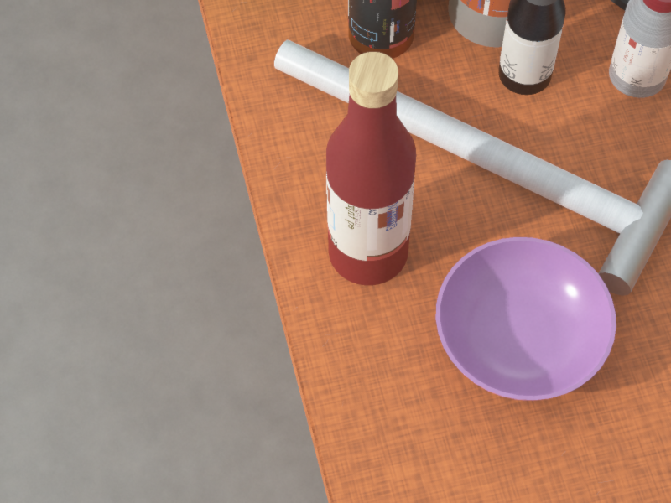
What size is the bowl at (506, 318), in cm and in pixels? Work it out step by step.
Real size ≈ 12.6 cm
Edges: (436, 318), (615, 318)
Size in the image = 615 − 436 = 179 px
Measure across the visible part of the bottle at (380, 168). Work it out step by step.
Real size ≈ 5.8 cm
Edges: (326, 168), (414, 168)
Size in the image = 414 − 326 = 88 px
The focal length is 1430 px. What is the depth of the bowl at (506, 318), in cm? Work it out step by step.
Depth = focal length × real size ÷ size in the image = 1430 × 12.6 ÷ 179 = 100.7 cm
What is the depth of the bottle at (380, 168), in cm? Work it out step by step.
Depth = focal length × real size ÷ size in the image = 1430 × 5.8 ÷ 88 = 94.2 cm
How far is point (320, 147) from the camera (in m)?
1.110
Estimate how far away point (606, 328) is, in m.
1.007
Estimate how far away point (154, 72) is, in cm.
203.1
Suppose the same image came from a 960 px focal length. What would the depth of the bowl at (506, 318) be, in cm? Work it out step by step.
Depth = focal length × real size ÷ size in the image = 960 × 12.6 ÷ 179 = 67.6 cm
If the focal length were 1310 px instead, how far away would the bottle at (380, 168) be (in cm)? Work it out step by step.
Depth = focal length × real size ÷ size in the image = 1310 × 5.8 ÷ 88 = 86.3 cm
